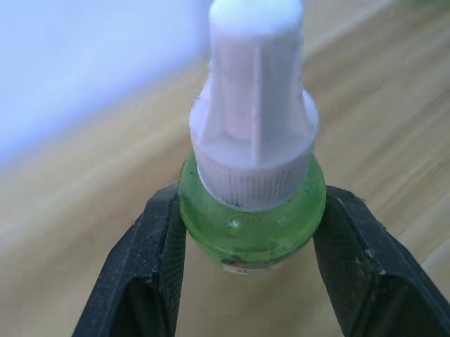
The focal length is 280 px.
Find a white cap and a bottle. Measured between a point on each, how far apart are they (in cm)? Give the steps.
White cap: pixel (256, 164), depth ≈ 5.6 cm
Bottle: pixel (254, 191), depth ≈ 6.0 cm
Gap across the image ≈ 0.6 cm
Depth gap = 6.0 - 5.6 = 0.4 cm
Straight-line distance = sqrt(gap across the image^2 + depth gap^2) = sqrt(0.6^2 + 0.4^2) = 0.7 cm
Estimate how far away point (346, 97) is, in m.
0.17
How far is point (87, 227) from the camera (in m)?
0.14
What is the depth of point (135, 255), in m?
0.06
